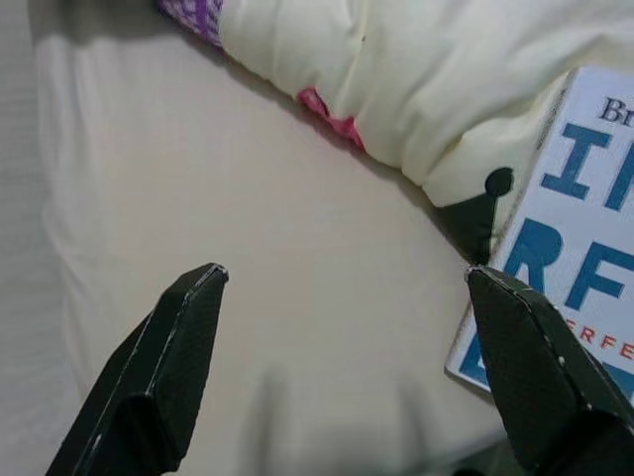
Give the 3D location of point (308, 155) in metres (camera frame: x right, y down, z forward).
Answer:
(-0.010, -0.062, 0.301)

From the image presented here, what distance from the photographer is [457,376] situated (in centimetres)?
25.6

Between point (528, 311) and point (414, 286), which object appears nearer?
point (528, 311)

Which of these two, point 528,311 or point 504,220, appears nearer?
point 528,311

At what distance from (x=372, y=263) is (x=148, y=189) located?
6.27 inches

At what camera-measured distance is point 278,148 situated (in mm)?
298

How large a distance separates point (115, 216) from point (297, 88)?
0.501ft

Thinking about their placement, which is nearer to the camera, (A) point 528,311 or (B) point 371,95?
(A) point 528,311

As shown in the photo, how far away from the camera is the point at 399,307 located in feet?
0.88

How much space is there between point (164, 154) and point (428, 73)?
18.0 centimetres

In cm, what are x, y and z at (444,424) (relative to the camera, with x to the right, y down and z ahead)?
(7.5, 11.4, 24.8)

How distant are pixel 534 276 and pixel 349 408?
0.427 ft

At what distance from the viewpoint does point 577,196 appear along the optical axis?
0.21m

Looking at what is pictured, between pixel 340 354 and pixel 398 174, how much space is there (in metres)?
0.14

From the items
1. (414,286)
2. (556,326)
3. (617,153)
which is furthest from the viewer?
(414,286)

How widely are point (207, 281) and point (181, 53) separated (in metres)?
0.28

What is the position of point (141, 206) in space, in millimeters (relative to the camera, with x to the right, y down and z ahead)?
(-119, -21, 265)

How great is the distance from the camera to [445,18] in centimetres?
22.5

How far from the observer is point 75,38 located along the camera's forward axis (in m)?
0.31

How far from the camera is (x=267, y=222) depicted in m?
0.27

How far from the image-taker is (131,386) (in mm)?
68

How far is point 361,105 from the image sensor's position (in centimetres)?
26.2

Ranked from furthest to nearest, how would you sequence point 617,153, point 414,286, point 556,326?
point 414,286
point 617,153
point 556,326
